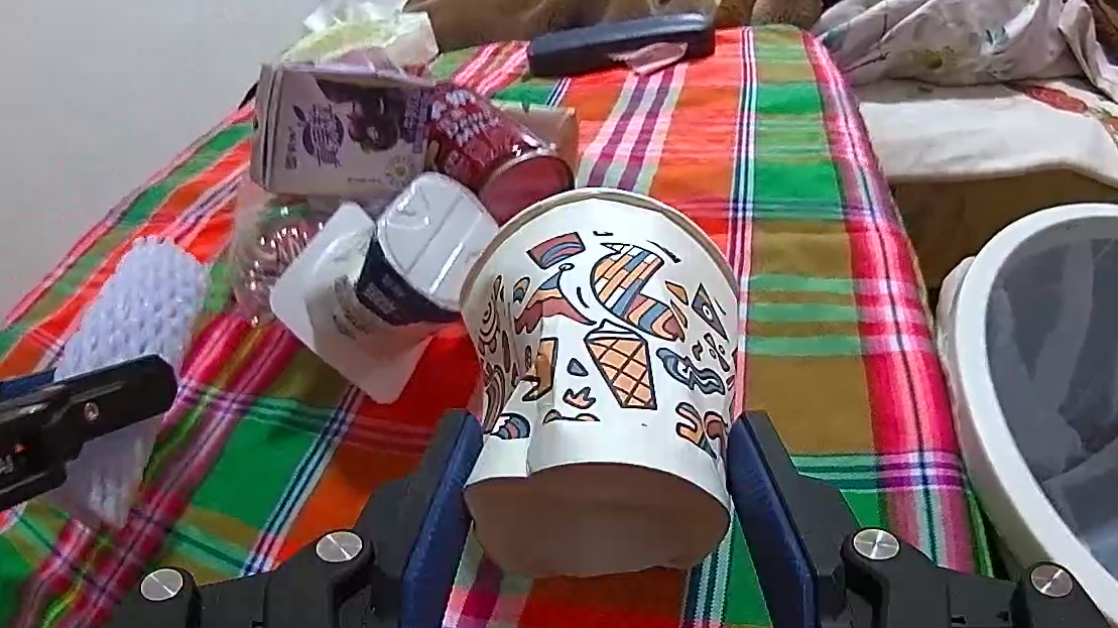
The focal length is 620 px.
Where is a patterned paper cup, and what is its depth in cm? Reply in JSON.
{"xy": [602, 351], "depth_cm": 11.1}
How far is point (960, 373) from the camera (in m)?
0.177
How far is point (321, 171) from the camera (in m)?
0.223
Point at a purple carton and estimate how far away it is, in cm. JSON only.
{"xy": [330, 129], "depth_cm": 22.0}
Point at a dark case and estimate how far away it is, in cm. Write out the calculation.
Pixel: (623, 44)
Edges: (527, 59), (713, 30)
Span in pixels = √((713 − 527)² + (59 − 30)²) = 188 px
Actual span ≈ 14.5 cm
Depth = focal length × actual span / span in pixels = 620 × 14.5 / 188 = 47.8 cm
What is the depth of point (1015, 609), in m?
0.061
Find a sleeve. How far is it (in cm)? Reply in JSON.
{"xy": [119, 341], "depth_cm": 16.0}
